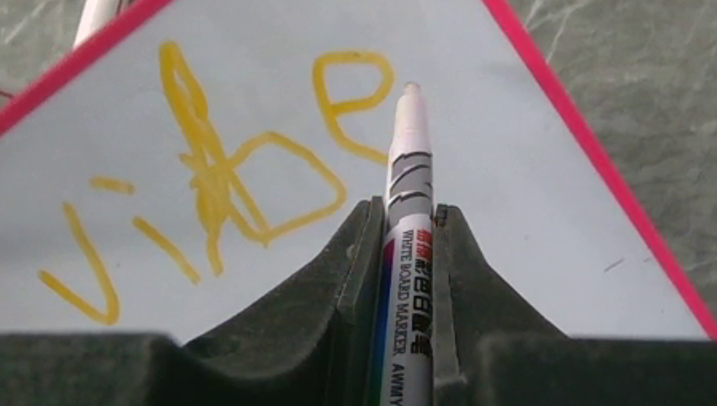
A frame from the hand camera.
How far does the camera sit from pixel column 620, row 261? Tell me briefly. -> 25.8 cm, roughly.
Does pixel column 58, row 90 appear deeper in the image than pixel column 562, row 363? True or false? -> True.
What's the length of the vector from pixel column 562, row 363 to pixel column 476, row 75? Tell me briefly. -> approx 18.5 cm
